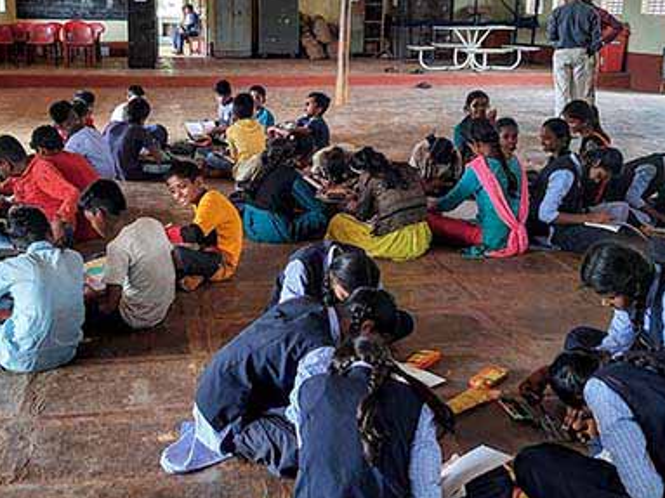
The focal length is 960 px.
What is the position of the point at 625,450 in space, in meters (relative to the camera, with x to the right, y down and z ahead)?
(0.73, 0.50, 2.49)

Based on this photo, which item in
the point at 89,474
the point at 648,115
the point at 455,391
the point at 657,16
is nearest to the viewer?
the point at 89,474

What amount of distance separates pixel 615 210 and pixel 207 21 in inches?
659

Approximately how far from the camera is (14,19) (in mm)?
20222

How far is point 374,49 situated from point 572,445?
1950 centimetres

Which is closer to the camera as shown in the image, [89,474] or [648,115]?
[89,474]

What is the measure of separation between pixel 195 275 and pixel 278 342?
2.22 meters

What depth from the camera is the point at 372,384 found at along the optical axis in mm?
2353

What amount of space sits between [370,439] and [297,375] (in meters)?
0.56

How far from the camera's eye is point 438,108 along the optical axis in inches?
531

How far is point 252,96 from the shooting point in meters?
8.53

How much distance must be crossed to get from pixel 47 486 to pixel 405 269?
299cm

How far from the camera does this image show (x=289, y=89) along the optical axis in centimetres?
1632

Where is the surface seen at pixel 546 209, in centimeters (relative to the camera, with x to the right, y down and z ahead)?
(128, -24, 593)

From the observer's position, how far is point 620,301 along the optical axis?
2.97 metres

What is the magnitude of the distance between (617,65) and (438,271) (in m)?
13.1

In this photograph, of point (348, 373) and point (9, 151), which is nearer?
point (348, 373)

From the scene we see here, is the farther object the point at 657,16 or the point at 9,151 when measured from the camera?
the point at 657,16

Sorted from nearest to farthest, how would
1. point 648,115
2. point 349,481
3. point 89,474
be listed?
point 349,481
point 89,474
point 648,115

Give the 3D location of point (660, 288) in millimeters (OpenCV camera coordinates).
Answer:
(967, 117, 2946)

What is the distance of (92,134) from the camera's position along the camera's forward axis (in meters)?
7.15

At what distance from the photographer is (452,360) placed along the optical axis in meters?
4.24

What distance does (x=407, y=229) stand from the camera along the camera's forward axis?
19.0ft
